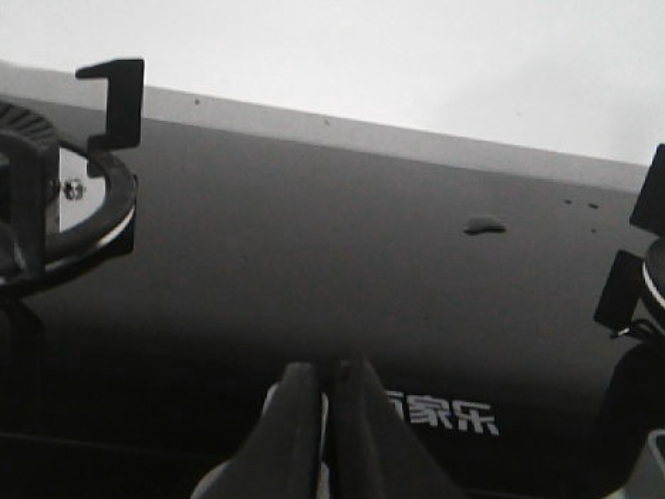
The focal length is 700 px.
d(the surface at (625,115), the surface at (286,98)) ... 27.8 cm
the surface at (411,113) distance to camera ... 56.9 cm
the surface at (228,17) range from camera ... 53.0 cm
camera distance difference the surface at (625,115) vs the surface at (347,495) ... 49.6 cm
closer one (the surface at (33,431), the surface at (564,93)) ... the surface at (33,431)
straight-line distance the surface at (564,93) to the surface at (347,495) ... 54.3 cm
